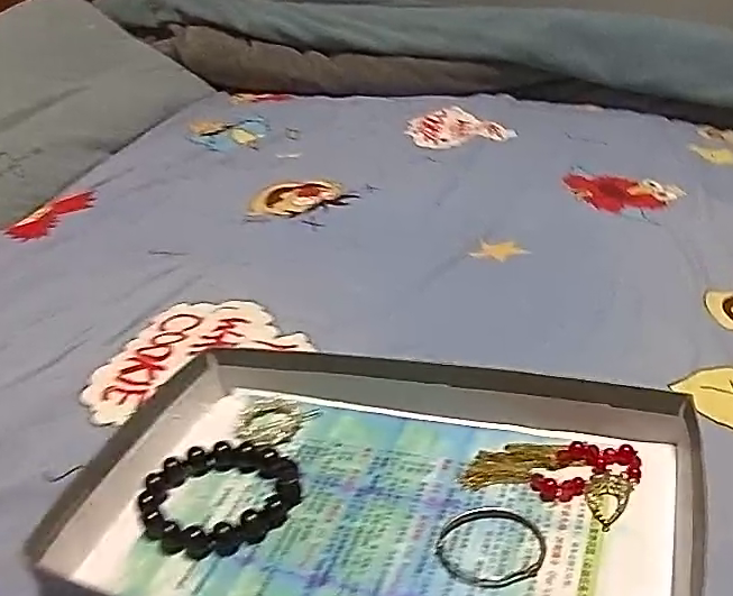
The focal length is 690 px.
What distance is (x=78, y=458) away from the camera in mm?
392

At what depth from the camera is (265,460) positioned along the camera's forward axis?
1.189 ft

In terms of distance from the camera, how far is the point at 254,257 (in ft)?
2.03

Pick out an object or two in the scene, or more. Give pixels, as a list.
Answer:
- thin dark ring [491, 549]
- black bead bracelet [218, 501]

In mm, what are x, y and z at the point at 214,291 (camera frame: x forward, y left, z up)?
(569, 126, 8)

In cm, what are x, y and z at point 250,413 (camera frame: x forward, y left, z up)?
(41.6, 7.1, -6.9)

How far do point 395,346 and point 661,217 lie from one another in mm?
344

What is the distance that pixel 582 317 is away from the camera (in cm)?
48.3

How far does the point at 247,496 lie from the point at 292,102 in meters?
0.88

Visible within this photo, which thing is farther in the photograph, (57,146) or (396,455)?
(57,146)

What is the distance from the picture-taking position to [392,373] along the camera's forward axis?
0.39 m

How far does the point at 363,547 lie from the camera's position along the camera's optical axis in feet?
1.02

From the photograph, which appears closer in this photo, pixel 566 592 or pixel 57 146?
pixel 566 592

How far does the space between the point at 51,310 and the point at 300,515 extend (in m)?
0.35

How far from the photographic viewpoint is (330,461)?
36.9cm

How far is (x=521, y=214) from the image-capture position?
665mm

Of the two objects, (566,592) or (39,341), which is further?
(39,341)

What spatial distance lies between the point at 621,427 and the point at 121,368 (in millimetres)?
332
